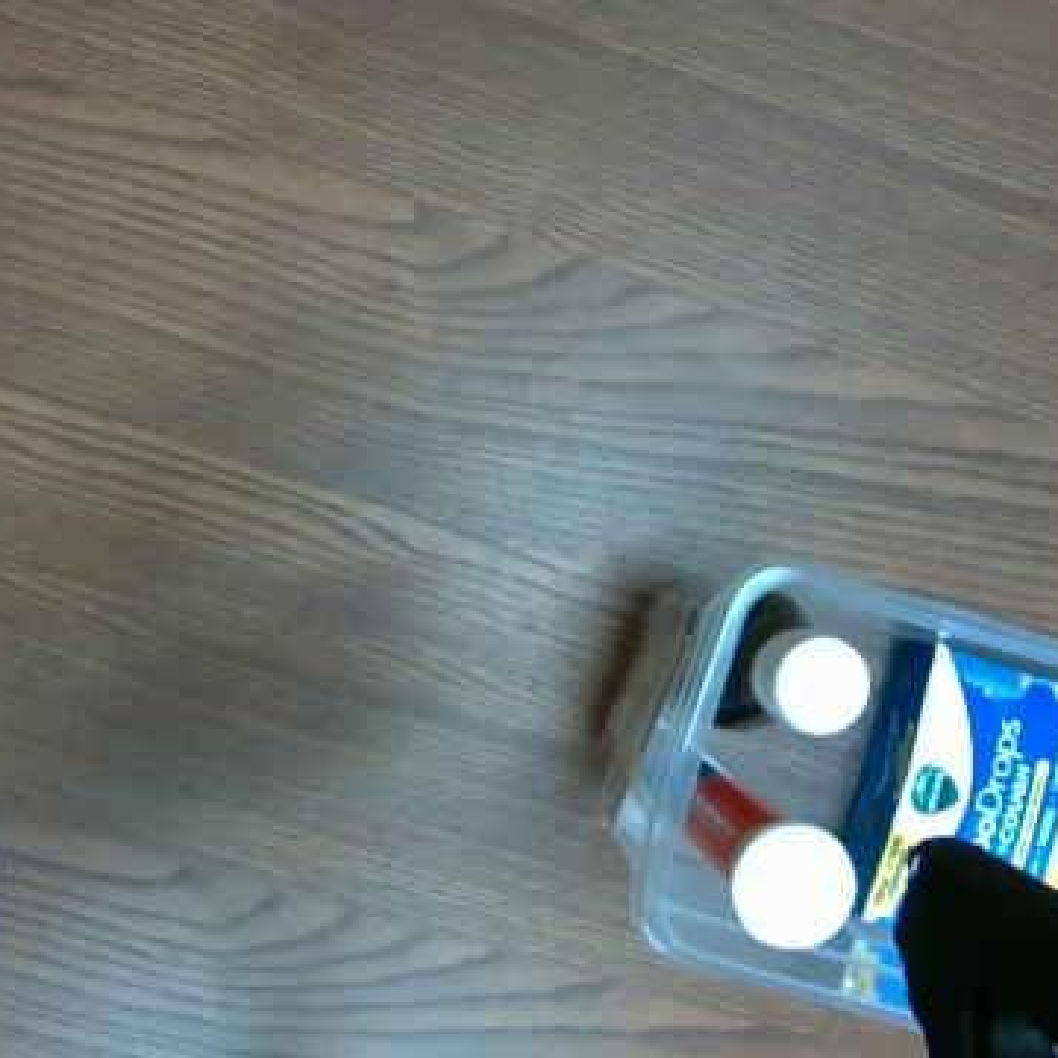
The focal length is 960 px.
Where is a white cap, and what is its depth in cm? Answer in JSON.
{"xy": [794, 871], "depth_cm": 25.8}
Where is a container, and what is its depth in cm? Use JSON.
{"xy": [800, 768], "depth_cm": 40.2}
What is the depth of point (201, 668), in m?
0.380
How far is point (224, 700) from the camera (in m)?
0.381
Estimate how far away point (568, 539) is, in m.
0.393
